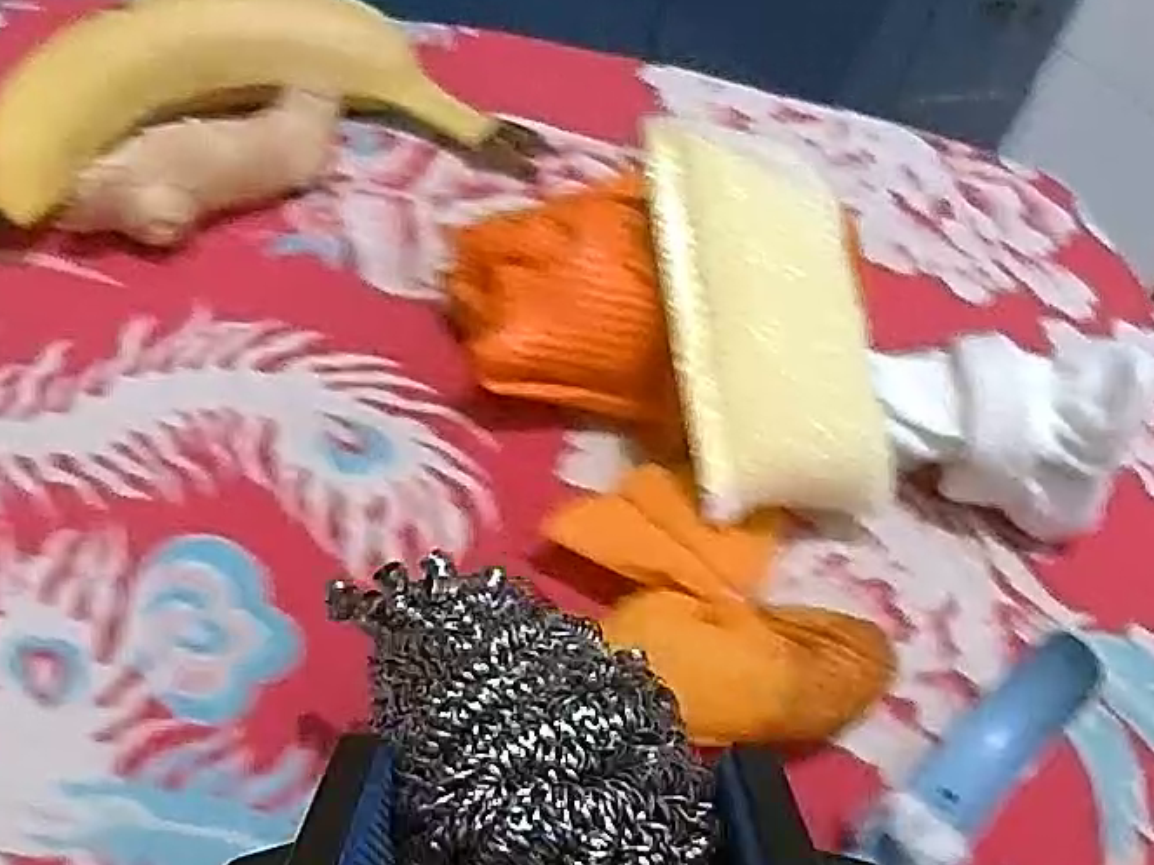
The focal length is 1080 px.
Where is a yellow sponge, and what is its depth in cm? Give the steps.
Position in the image: (766, 328)
Opposite edges: (733, 138), (803, 515)
Span in pixels = sqrt((803 - 733)^2 + (515 - 138)^2) = 383 px
Real span: about 8.5 cm
Distance from the camera = focal length * real span / span in pixels = 1080 * 8.5 / 383 = 24.0 cm
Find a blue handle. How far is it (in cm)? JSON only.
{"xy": [992, 745], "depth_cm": 20.4}
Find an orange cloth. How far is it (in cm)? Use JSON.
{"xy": [557, 310], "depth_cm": 22.7}
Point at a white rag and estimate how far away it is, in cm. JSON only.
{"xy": [1027, 415], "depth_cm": 23.7}
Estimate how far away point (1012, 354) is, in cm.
24.4
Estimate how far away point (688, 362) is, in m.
0.213
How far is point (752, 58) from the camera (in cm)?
85.8
